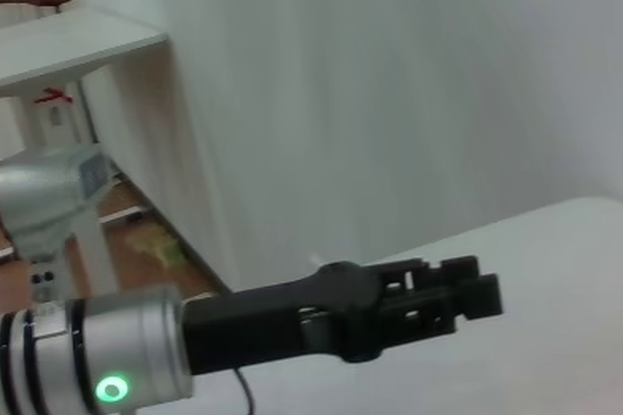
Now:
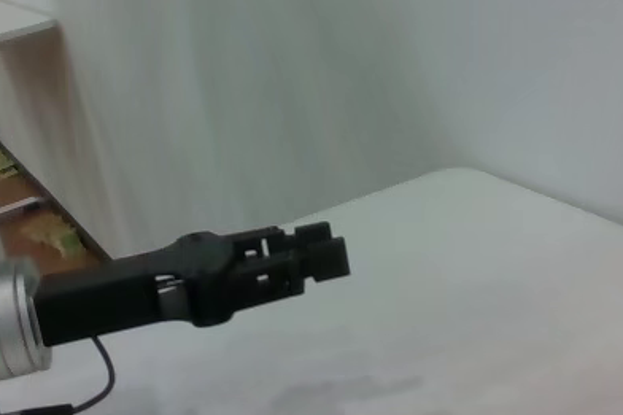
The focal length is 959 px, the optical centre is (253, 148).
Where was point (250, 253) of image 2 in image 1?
[393, 286]
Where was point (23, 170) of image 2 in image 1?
[126, 180]
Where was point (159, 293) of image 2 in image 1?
[302, 324]
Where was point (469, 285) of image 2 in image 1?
[612, 324]
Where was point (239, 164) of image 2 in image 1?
[351, 184]
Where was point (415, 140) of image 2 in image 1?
[544, 167]
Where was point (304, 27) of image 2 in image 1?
[426, 48]
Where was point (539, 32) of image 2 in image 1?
out of view
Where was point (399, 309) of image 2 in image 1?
[537, 346]
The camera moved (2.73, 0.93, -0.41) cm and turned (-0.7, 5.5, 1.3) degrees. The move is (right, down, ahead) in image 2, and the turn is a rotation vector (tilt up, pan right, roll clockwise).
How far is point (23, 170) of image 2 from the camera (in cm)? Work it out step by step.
Same point in image 1: (126, 180)
Lens distortion: small
Corrected for the turn = (126, 180) rotated by (0.7, -5.5, -1.3) degrees = (32, 173)
Parallax in x = 32 - 23 = 9 px, too small to triangulate
Depth by eye ≈ 300.1 cm
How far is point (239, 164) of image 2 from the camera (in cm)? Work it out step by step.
Same point in image 1: (351, 184)
Lens distortion: small
Corrected for the turn = (351, 184) rotated by (0.7, -5.5, -1.3) degrees = (259, 171)
Parallax in x = 259 - 239 = 20 px
Pixels from centre = 259 - 253 = 6 px
Depth = (focal length · move right - pixels from centre · move ahead) / parallax = (959 · 2.73 - 6 · (-0.41)) / 20 = (2618.07 - (-2.46)) / 20 = 2620.53 / 20 = 131.0 cm
